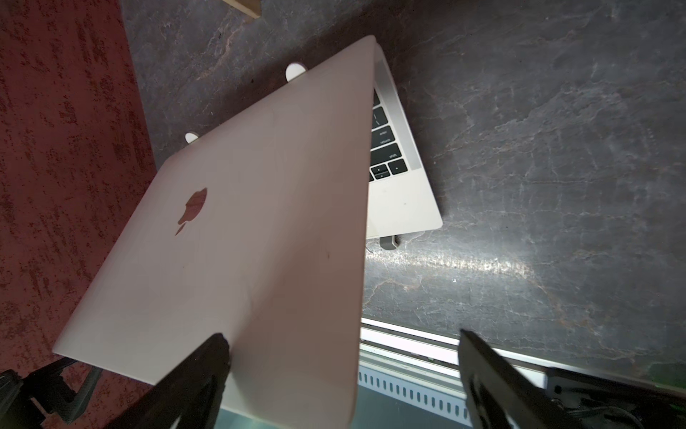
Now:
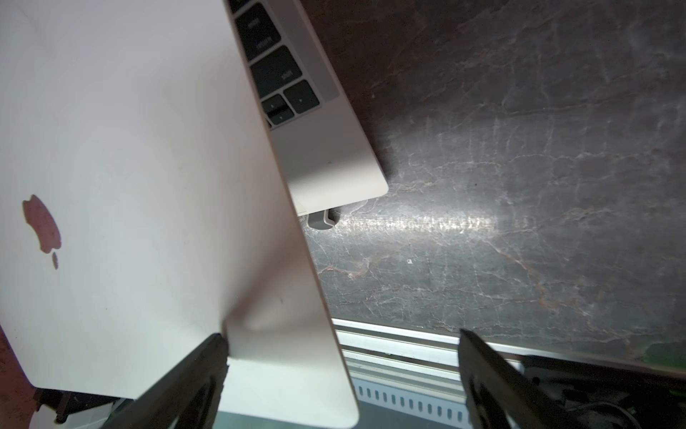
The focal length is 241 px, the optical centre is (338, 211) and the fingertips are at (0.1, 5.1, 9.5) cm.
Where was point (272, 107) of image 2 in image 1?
[378, 170]
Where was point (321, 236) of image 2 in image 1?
[386, 254]
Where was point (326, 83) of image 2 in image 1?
[414, 160]
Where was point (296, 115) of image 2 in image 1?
[391, 175]
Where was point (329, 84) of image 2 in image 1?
[416, 161]
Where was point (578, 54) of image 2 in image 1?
[576, 150]
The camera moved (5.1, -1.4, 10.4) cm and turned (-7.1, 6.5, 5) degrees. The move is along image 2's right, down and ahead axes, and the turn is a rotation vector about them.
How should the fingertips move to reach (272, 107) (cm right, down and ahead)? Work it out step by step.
Same point in image 1: (378, 170)
Lens distortion: small
Without the rotation = (378, 170) rotated by (7.1, -6.5, -5) degrees = (346, 137)
Shift in x = 346 − 272 = 74 px
Pixels from centre = 346 − 338 = 8 px
Depth = (focal length × move right − pixels from centre × move ahead) ÷ shift = (241 × 5.1 − 8 × 10.4) ÷ 74 = (1229.1 − 83.2) ÷ 74 = 1145.9 ÷ 74 = 15.5 cm
Right of the camera ≈ -4.2 cm
Down from the camera ≈ -6.2 cm
Offset = (right, down, depth) − fingertips = (-4.2, -6.2, 15.5) − (0.1, 5.1, 9.5) = (-4.3, -11.3, 6.0) cm
Between the fingers? no
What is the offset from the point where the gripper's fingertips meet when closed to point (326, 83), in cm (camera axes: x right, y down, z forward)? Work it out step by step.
Same point in image 1: (414, 160)
Lens distortion: small
Without the rotation = (414, 160) rotated by (7.1, -6.5, -5) degrees = (381, 124)
Shift in x = 381 − 326 = 55 px
Pixels from centre = 381 − 338 = 43 px
Depth = (focal length × move right − pixels from centre × move ahead) ÷ shift = (241 × 5.1 − 43 × 10.4) ÷ 55 = (1229.1 − 447.2) ÷ 55 = 781.9 ÷ 55 = 14.2 cm
Right of the camera ≈ -0.7 cm
Down from the camera ≈ -7.0 cm
Offset = (right, down, depth) − fingertips = (-0.7, -7.0, 14.2) − (0.1, 5.1, 9.5) = (-0.8, -12.1, 4.7) cm
Between the fingers? no
